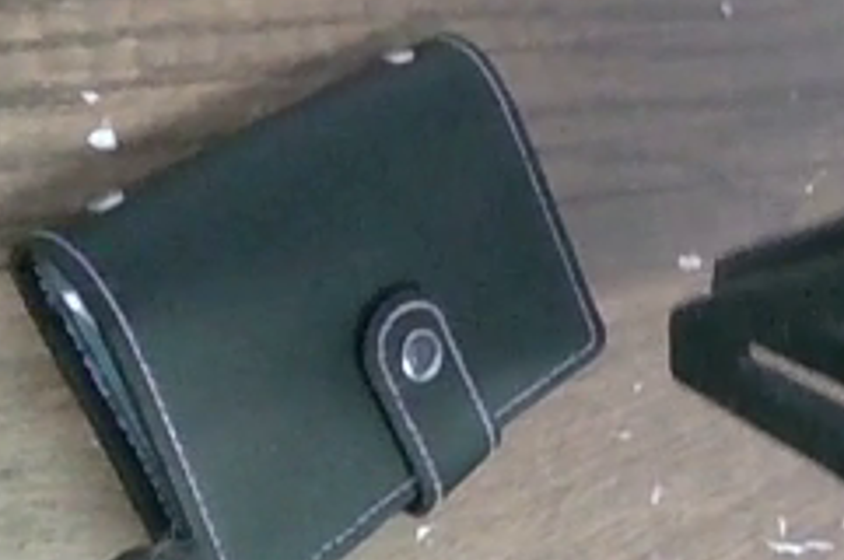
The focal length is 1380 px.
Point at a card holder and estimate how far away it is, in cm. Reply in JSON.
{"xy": [309, 323], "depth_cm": 24.7}
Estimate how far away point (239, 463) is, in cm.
23.2
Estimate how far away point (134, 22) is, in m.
0.258
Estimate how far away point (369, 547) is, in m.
0.270
